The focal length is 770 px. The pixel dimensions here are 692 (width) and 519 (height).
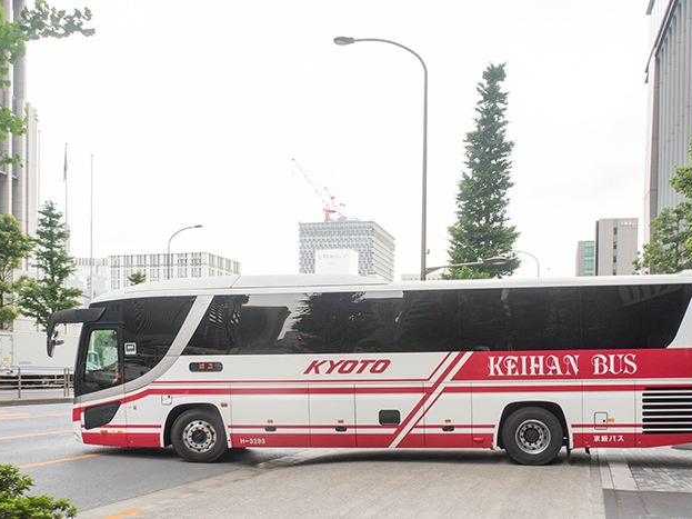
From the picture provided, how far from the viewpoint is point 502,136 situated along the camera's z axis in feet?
188

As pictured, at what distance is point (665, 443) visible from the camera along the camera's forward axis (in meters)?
12.3

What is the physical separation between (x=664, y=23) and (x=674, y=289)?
4148 cm

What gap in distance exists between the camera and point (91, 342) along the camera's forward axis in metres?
14.2

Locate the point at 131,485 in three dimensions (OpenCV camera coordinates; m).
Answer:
(-3.03, 3.19, 10.89)

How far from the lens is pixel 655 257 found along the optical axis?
3055cm

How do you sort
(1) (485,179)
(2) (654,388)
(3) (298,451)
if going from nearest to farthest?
1. (2) (654,388)
2. (3) (298,451)
3. (1) (485,179)

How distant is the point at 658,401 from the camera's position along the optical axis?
12.4 m

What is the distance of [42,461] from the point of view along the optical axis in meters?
12.9

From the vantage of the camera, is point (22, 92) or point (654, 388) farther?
point (22, 92)

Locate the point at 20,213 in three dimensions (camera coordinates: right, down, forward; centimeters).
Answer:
(-2554, -357, 6052)

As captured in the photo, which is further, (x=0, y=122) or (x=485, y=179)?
(x=485, y=179)

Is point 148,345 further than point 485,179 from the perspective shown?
No

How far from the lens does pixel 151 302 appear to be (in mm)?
13932

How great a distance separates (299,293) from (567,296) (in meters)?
4.57

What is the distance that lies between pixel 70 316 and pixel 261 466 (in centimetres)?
459

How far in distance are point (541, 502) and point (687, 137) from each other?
35.4 m

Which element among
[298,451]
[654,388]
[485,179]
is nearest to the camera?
[654,388]

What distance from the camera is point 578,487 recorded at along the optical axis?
34.1 ft

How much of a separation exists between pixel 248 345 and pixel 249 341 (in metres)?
0.06

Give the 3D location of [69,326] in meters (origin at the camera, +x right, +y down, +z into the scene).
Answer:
(-26.46, 6.38, 73.77)

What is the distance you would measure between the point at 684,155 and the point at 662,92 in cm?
1214

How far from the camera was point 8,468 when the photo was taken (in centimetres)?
644
